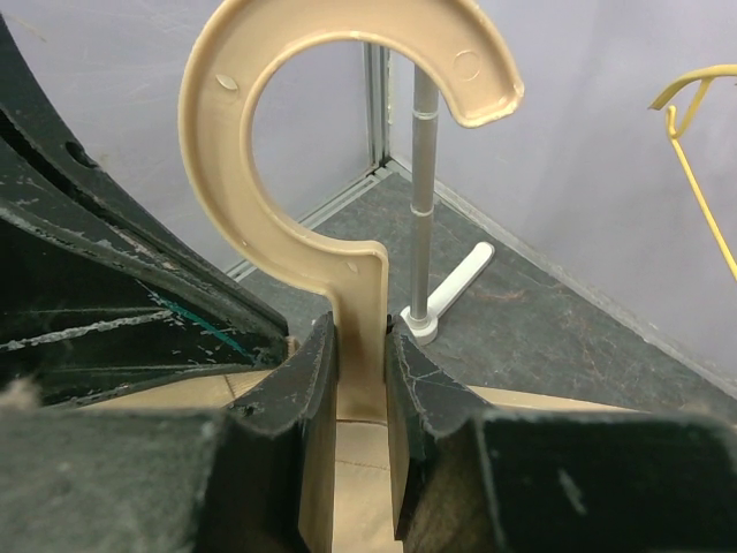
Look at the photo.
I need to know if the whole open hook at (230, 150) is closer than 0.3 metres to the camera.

Yes

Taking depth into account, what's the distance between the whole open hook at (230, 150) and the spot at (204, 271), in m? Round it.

0.04 metres

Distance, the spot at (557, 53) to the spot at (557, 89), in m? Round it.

0.04 metres

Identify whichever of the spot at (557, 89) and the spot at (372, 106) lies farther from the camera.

The spot at (372, 106)

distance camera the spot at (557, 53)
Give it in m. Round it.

0.52 metres

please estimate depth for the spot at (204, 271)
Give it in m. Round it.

0.13 metres

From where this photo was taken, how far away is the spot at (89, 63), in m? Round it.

0.49 metres

